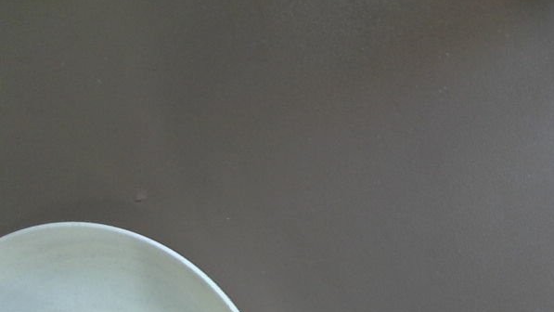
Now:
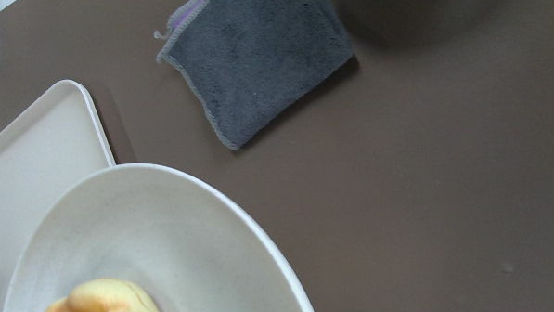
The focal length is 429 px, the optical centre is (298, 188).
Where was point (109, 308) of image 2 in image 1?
moved
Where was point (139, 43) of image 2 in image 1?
out of view
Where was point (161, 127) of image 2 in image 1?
out of view
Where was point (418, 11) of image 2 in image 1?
out of view
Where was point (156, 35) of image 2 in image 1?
out of view
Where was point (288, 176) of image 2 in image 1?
out of view
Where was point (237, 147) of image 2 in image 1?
out of view
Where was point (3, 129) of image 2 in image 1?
out of view
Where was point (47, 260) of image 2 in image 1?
out of view
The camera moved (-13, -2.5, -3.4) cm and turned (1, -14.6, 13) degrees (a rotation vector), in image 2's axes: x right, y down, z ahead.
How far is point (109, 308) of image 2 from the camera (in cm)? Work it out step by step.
Match in image 1: it moved, so can't triangulate
Depth by eye ≈ 18.9 cm
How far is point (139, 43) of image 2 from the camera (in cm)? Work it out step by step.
Match in image 1: out of view, so can't triangulate
Depth by eye ≈ 38.4 cm
